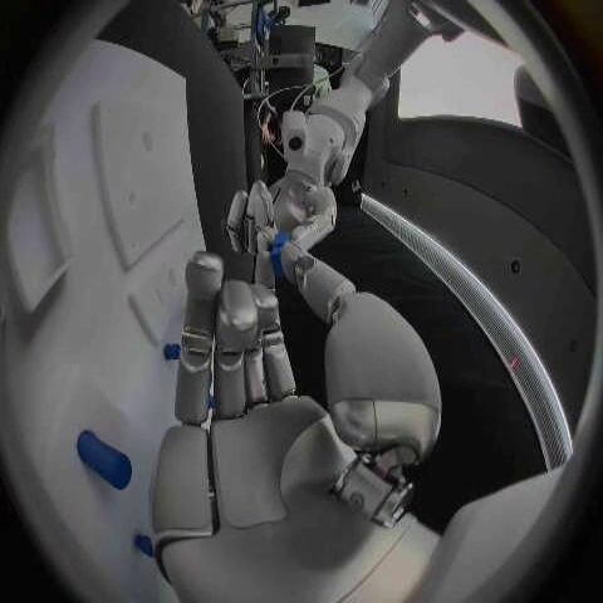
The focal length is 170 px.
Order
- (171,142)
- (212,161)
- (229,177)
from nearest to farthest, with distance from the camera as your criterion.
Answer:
(171,142)
(212,161)
(229,177)

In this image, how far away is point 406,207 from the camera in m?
1.719

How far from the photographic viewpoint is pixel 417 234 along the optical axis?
1608 mm

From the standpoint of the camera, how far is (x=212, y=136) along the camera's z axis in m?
0.246

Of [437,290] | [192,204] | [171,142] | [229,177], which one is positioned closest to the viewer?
[171,142]

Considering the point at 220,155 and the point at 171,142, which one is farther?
the point at 220,155

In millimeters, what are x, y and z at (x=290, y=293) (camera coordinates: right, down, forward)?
(-42, -42, 1172)

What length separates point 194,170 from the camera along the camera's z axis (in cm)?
20.1

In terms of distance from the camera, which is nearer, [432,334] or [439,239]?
[432,334]

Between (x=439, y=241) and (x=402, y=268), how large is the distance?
1.599ft

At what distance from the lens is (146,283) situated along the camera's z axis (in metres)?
0.117

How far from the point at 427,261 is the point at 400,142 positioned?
122.0 centimetres

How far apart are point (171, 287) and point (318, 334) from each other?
2.737ft

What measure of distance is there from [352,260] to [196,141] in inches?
57.83

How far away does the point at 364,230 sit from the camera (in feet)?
6.609

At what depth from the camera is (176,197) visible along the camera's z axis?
0.524 ft

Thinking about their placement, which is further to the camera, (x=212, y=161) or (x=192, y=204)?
(x=212, y=161)

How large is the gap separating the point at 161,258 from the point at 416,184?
87.90 inches

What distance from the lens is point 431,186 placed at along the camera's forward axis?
126.0 cm

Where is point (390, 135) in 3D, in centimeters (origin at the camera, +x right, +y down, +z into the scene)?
(122.3, -174.5, 161.6)

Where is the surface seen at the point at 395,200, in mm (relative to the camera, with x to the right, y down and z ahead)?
(1314, -1079, 1895)

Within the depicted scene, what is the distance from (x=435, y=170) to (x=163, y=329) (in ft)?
6.916

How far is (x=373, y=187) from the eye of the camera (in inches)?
90.53
